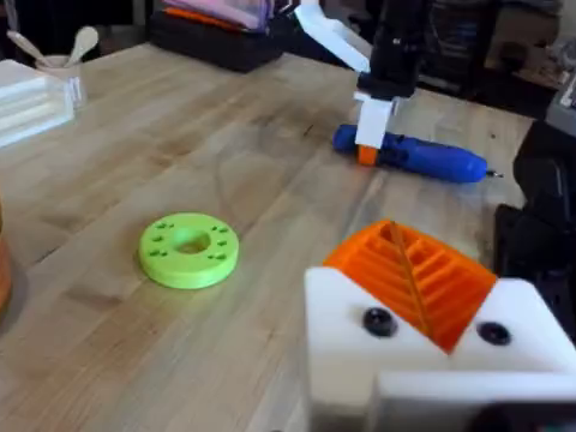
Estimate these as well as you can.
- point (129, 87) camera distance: 71.0 centimeters
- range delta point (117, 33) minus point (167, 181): 129.1 centimeters
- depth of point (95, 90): 68.0 centimeters
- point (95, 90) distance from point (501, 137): 68.5 centimeters
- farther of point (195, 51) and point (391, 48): point (195, 51)
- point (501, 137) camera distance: 77.7 centimeters
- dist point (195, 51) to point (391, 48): 45.3 centimeters
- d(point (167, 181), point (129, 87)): 28.8 centimeters
